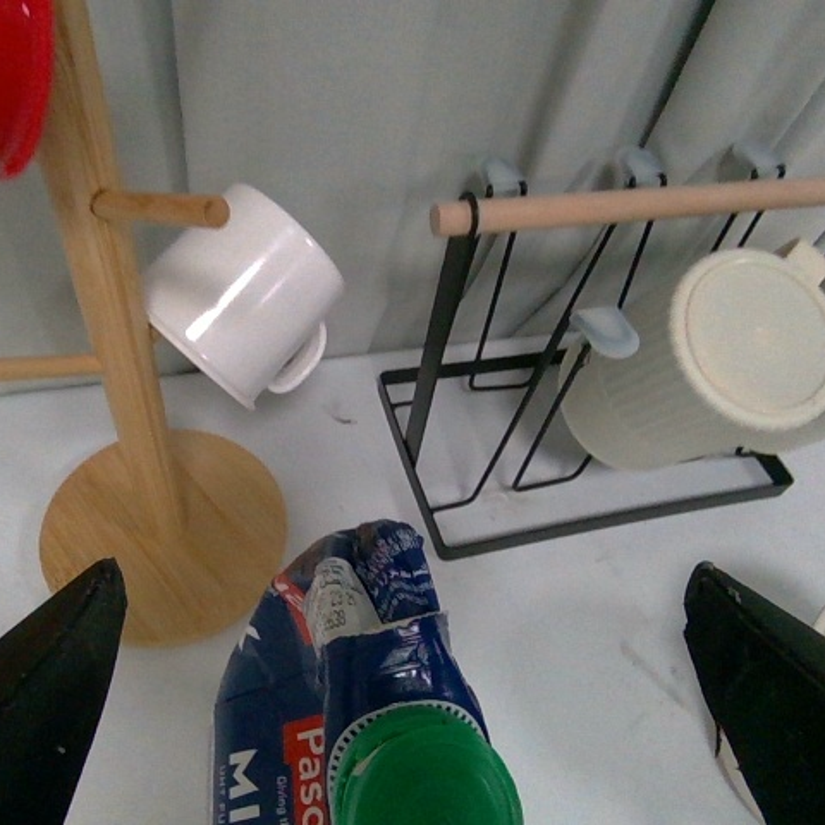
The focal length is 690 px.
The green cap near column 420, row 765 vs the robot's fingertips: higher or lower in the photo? lower
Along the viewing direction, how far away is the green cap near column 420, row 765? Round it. 11 centimetres
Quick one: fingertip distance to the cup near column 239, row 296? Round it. 18 centimetres
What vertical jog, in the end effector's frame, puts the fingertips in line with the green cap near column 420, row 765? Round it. 3 centimetres down
